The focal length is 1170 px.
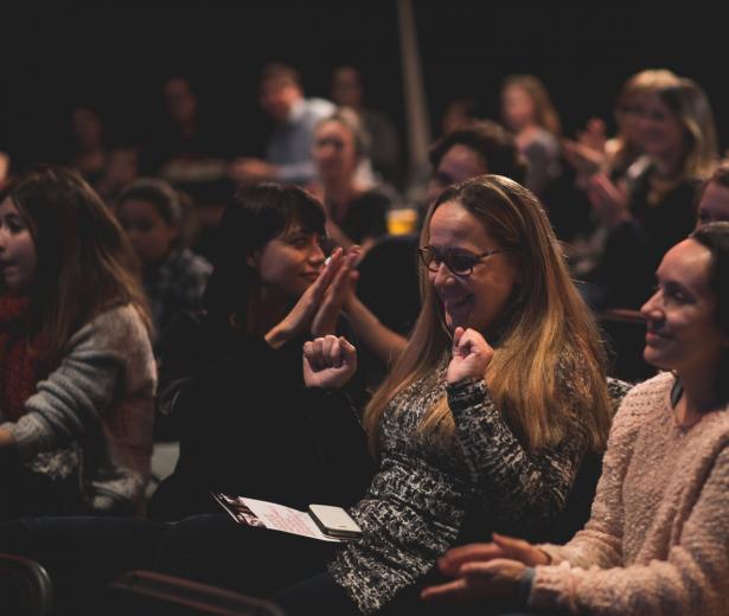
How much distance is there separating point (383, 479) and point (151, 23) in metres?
8.08

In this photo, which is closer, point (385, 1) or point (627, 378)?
point (627, 378)

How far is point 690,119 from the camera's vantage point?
4.33 meters

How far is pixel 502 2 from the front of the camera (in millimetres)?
10188

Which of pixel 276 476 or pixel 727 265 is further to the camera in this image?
pixel 276 476

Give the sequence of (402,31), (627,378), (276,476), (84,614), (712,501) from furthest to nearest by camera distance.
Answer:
(402,31), (627,378), (276,476), (84,614), (712,501)

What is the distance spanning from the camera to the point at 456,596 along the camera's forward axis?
186 cm

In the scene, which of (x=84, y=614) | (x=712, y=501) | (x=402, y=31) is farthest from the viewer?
(x=402, y=31)

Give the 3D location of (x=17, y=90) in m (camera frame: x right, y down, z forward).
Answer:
(-2.74, -1.71, 9.22)

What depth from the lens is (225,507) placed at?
88.0 inches

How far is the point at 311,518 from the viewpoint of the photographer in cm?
231

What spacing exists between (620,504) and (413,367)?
59 cm

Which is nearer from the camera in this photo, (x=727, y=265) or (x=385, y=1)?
(x=727, y=265)

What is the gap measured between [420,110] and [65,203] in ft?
23.0

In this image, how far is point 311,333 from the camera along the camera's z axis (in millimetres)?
2852

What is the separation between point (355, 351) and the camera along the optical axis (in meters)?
2.48

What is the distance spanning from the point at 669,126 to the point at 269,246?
6.64 ft

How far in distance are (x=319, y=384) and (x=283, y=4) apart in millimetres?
8287

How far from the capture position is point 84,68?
31.0 feet

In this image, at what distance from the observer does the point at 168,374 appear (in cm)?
298

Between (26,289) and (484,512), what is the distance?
145 cm

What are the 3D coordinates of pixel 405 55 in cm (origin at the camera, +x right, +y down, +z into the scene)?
(35, -212, 979)

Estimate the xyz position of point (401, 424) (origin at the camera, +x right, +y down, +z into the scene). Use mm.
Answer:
(73, 231, 2316)
